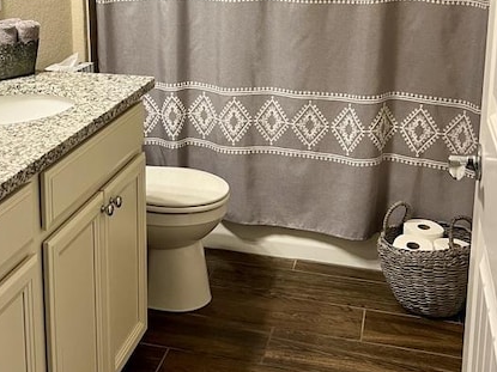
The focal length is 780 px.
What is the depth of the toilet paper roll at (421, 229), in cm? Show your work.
Edge pixels: (403, 224), (444, 231)
Actual size ≈ 14.1 cm
Size in pixels = √((444 − 403)² + (231 − 224)²) = 42 px
Depth = focal length × actual size ÷ size in pixels = 780 × 14.1 ÷ 42 = 261.9 cm
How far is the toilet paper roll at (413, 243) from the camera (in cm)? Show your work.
Edge pixels: (393, 241), (433, 245)
Actual size ≈ 13.3 cm
Size in pixels = √((433 − 393)² + (245 − 241)²) = 40 px
Depth = focal length × actual size ÷ size in pixels = 780 × 13.3 ÷ 40 = 259.4 cm
